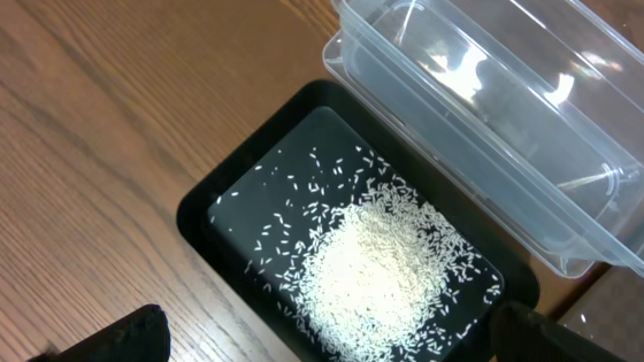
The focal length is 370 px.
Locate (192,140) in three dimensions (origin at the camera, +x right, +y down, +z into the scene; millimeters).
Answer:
(-122, -38, 356)

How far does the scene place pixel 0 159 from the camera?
0.350 meters

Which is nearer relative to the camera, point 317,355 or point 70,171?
point 317,355

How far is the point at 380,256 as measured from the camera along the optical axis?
0.339 m

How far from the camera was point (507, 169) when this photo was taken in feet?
0.891

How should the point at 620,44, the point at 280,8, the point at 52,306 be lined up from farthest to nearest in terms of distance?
the point at 280,8 > the point at 52,306 > the point at 620,44

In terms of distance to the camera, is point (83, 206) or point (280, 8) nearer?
point (83, 206)

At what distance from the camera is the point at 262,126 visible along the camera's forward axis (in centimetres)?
35.2

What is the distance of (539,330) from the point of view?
72 mm

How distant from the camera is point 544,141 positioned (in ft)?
1.184

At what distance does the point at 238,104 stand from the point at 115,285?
7.83 inches

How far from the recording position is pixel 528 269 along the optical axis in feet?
1.100

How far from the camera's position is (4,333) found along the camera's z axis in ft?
1.051

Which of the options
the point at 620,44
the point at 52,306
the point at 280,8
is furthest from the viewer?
the point at 280,8

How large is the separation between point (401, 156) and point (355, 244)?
0.092m

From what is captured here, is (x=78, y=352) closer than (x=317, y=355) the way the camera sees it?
Yes

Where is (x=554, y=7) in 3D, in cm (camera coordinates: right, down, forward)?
(18.4, -13.7, 29.3)

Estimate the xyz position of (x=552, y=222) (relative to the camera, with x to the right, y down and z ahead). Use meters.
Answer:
(0.181, 0.032, 0.287)

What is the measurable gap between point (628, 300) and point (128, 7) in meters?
0.563

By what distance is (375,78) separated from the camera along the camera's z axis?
32.8 centimetres

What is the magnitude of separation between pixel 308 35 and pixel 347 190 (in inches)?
6.43

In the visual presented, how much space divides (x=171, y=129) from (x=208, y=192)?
73mm

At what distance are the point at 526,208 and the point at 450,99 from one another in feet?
0.393
